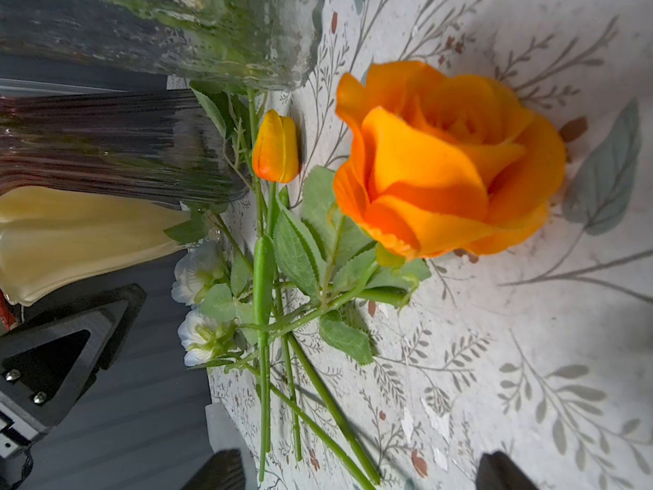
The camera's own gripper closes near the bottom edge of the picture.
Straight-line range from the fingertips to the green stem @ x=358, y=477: 6.0 in.
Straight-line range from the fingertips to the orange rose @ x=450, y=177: 3.0 in.
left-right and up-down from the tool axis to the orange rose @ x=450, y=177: Right 0.8 in; up 2.6 in.
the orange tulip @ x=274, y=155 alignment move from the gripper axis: Left 2.5 in; up 1.7 in.
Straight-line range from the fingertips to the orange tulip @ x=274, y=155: 7.8 in.
